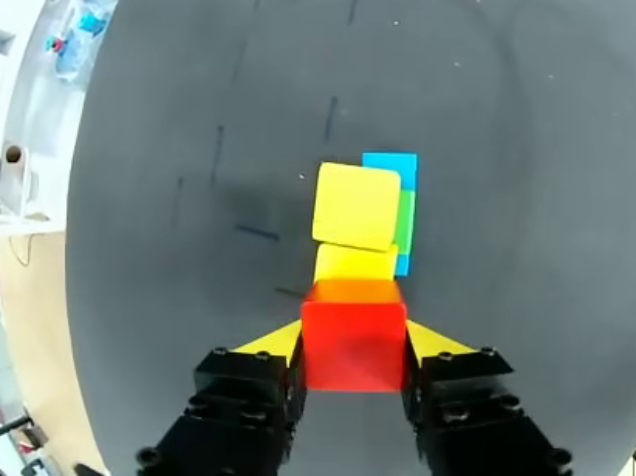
* **camera distance the point at x=189, y=331 minus the red cube at x=353, y=345:** 16 centimeters
* **the point at x=557, y=81 depth from viewpoint:** 16 centimeters
* **camera range to the point at x=367, y=99:** 20 centimeters
* **measured distance the point at x=191, y=8 to the red cube at x=353, y=345:** 31 centimeters
* **distance from camera to the point at x=191, y=8:** 23 centimeters
* **nearer of the point at x=106, y=25 and the point at x=136, y=164:** The point at x=136, y=164
* **the point at x=229, y=380 z distance from camera:** 7 centimeters
